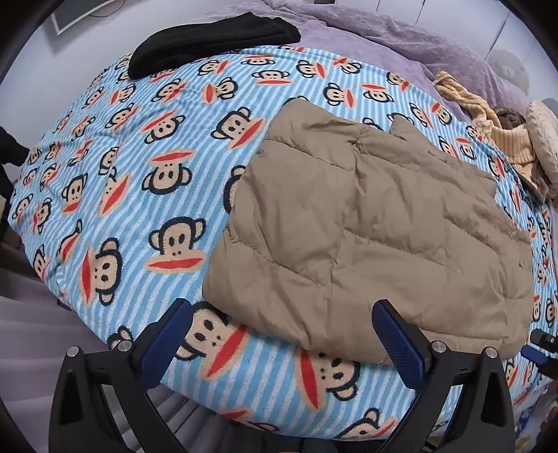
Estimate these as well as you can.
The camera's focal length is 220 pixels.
**What is the distance between the camera and pixel x=354, y=204 (mm)? Just the number.**
200

**What is the depth value of the tan quilted jacket at pixel x=366, y=227 (mm)? Just the number.**
196

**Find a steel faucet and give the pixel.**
can't see any steel faucet

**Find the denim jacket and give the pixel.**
no denim jacket in view

**How far away from the viewer does pixel x=430, y=303 sit (mm)? Just the number.**
172

**Locate a bed and estimate the distance from the camera (mm).**
x=146, y=223, 233 mm

